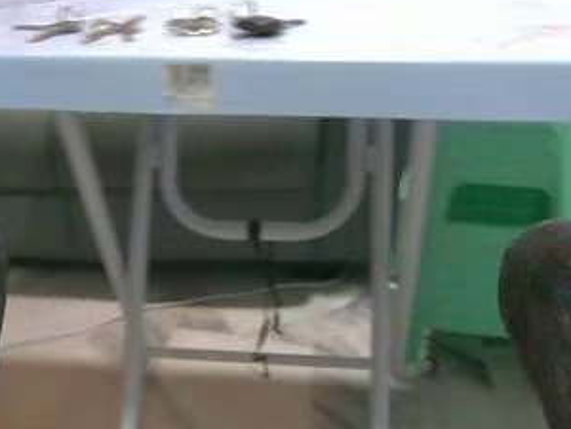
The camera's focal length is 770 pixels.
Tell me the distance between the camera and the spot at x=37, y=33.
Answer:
635 millimetres
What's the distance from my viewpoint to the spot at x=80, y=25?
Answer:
658 millimetres
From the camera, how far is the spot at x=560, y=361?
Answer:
92 millimetres
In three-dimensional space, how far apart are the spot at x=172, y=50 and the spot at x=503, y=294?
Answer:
474 millimetres
